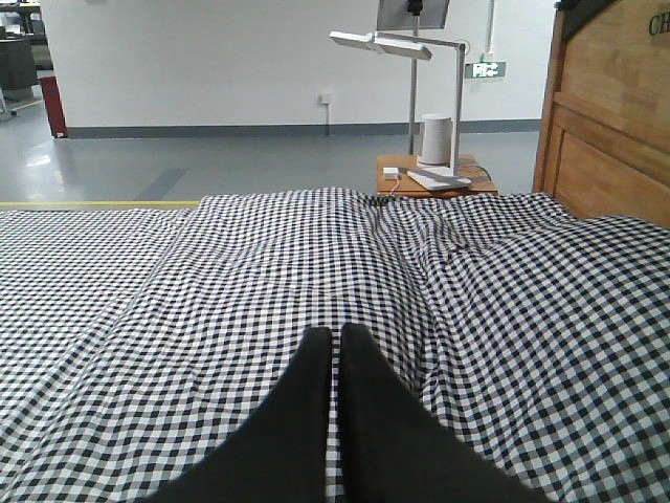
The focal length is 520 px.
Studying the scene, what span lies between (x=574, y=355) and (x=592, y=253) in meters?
0.204

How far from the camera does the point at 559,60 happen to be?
1.403m

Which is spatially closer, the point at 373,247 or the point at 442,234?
the point at 373,247

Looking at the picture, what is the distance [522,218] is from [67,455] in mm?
1120

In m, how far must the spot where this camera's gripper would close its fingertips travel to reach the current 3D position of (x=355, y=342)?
0.018

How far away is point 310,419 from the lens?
77mm

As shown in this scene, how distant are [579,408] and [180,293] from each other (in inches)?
26.27

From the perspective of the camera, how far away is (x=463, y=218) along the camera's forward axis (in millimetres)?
1357

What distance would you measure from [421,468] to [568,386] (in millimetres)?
667

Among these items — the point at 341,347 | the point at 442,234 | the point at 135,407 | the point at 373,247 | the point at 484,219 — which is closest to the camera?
the point at 341,347

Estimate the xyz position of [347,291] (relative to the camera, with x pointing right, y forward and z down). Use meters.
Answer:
(0.020, 0.897, 0.101)

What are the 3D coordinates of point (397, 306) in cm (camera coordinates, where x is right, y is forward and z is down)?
(10.6, 88.7, 12.5)

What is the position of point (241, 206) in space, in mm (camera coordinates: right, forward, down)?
(-251, 1380, -70)

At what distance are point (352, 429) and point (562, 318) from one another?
724mm

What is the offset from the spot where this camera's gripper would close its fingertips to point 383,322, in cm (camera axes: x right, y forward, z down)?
(7.7, 70.5, 11.2)

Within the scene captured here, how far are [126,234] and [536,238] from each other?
103.8 centimetres

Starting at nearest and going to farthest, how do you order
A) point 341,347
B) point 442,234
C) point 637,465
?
point 341,347
point 637,465
point 442,234

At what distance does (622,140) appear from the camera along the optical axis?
1.075 metres

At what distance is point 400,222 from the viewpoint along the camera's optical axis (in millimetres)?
1335

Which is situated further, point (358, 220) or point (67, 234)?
point (67, 234)

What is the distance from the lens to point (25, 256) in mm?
1282

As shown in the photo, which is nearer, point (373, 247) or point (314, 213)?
point (373, 247)

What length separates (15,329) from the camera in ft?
3.209

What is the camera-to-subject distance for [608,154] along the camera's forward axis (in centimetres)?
114.5

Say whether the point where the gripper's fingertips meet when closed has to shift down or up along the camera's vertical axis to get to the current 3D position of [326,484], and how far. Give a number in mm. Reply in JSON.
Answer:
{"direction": "down", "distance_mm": 230}

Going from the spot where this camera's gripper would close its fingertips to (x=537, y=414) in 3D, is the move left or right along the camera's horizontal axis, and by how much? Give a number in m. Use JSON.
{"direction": "right", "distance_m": 0.249}

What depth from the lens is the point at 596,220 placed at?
92.6cm
